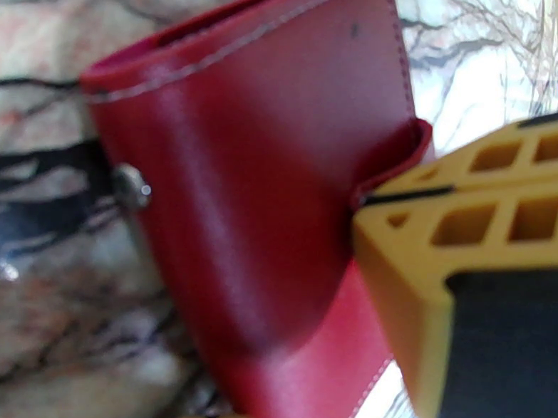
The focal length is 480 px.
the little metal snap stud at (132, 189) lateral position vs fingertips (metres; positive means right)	-0.006
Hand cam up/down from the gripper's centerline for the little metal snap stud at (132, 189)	up
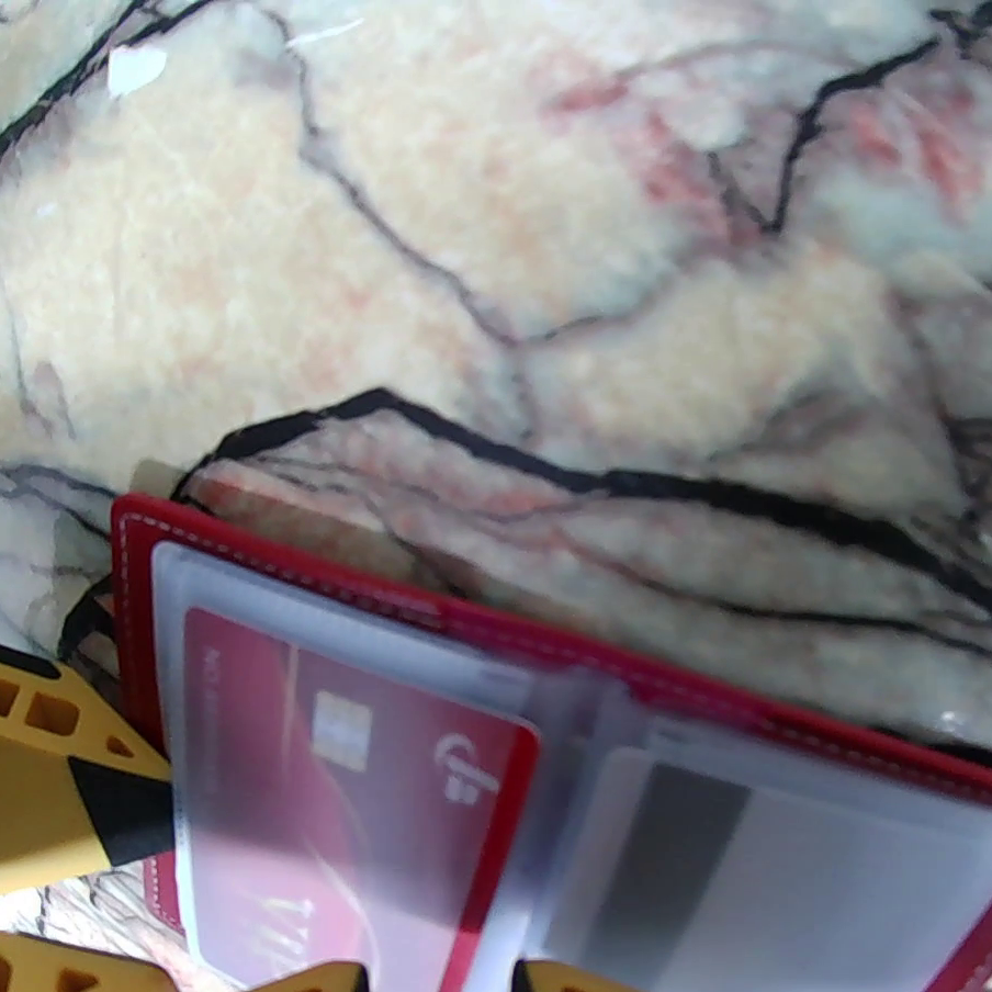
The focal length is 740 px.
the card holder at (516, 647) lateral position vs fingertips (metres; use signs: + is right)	+0.006
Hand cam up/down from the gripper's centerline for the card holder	up
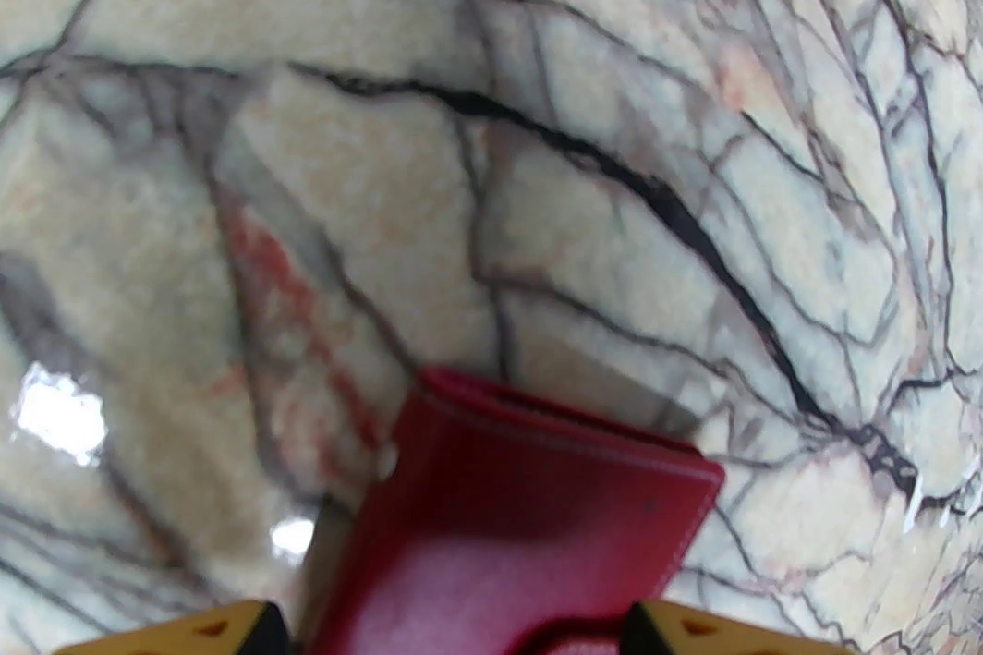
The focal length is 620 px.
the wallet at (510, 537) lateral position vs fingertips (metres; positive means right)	+0.015
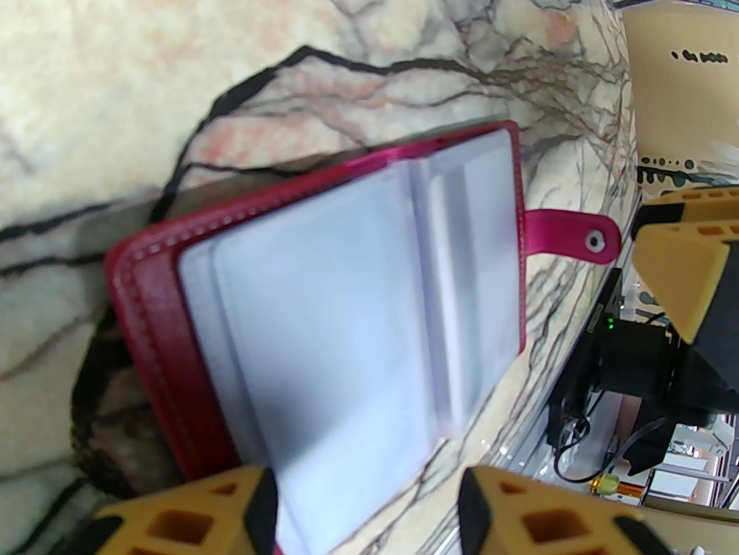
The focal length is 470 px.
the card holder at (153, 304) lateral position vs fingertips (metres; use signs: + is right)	-0.031
